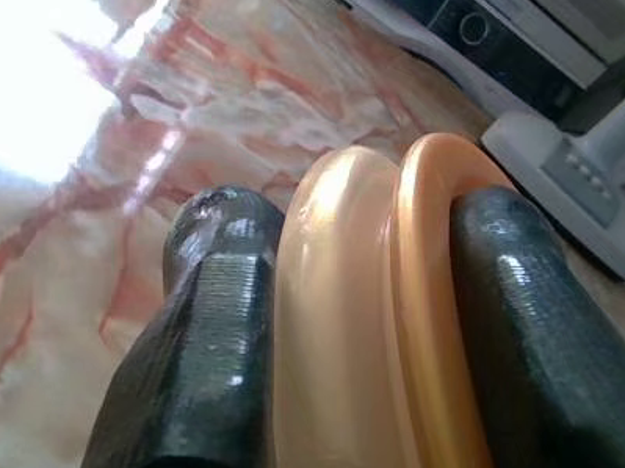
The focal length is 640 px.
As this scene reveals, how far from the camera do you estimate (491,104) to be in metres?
1.084

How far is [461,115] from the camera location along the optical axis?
796 mm

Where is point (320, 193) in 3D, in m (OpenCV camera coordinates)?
(0.001, -0.006, 0.090)

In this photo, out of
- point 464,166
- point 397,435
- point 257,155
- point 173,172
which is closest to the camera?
point 397,435

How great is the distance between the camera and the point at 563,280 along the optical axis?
0.072 m

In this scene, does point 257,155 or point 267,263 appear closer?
point 267,263

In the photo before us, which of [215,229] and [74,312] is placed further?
[74,312]

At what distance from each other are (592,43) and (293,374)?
114.7cm

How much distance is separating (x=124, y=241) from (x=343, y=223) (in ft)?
0.631

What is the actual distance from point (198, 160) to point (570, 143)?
595 millimetres

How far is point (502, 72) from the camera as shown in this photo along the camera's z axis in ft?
3.472

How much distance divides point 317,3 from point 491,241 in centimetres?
70.1

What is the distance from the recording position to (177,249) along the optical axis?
0.092m

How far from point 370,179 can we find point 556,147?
0.704 meters

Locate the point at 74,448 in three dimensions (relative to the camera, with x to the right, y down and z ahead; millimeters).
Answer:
(-69, 62, 188)

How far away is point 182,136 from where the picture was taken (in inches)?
13.32

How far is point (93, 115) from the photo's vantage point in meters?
0.303

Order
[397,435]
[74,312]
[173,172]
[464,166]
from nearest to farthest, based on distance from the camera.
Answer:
[397,435] < [464,166] < [74,312] < [173,172]

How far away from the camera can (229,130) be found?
0.376 metres

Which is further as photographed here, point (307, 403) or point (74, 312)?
point (74, 312)

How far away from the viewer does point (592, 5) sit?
1.002 m

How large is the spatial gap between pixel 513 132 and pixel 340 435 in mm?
704

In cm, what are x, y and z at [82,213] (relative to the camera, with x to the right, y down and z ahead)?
(-9.2, -0.8, 25.3)
